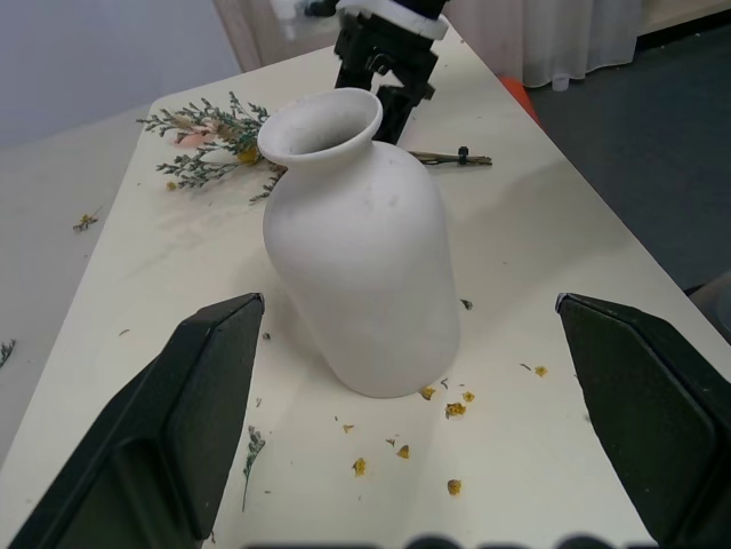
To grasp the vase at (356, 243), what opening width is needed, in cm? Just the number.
7.2
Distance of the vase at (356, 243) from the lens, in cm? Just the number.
16.0
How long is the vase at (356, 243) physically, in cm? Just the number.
14.3
